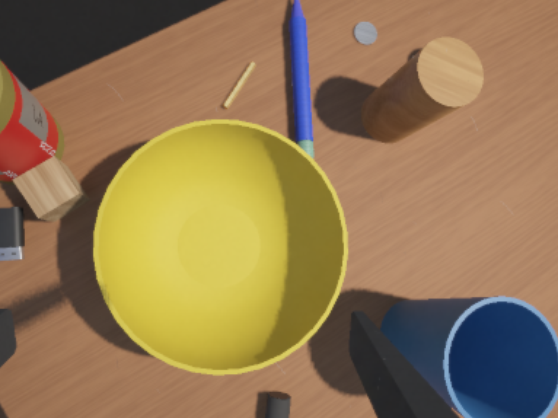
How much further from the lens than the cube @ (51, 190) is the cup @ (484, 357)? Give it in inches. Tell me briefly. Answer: Looks like 1.8 in.
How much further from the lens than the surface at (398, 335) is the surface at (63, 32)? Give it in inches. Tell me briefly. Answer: Looks like 17.2 in.
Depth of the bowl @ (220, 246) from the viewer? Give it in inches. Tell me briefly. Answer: Depth: 11.9 in.
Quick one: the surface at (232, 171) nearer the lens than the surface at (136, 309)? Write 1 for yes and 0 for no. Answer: 0
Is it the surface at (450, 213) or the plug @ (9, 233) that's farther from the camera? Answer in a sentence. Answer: The surface at (450, 213) is further.
